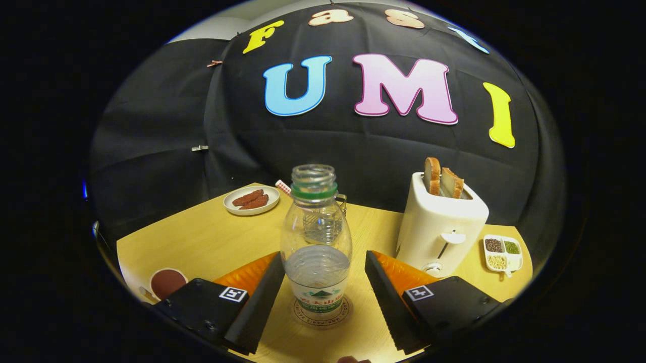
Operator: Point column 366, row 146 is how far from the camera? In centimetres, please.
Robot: Point column 366, row 146 is at a depth of 51.6 centimetres.
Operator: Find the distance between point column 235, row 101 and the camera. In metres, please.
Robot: The depth of point column 235, row 101 is 0.687 metres.
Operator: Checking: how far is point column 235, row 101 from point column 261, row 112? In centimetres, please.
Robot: Point column 261, row 112 lies at a distance from point column 235, row 101 of about 25.6 centimetres.
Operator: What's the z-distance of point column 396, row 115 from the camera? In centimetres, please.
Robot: Point column 396, row 115 is at a depth of 44.3 centimetres.
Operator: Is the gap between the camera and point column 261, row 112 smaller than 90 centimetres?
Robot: Yes.
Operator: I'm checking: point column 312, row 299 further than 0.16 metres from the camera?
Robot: No.
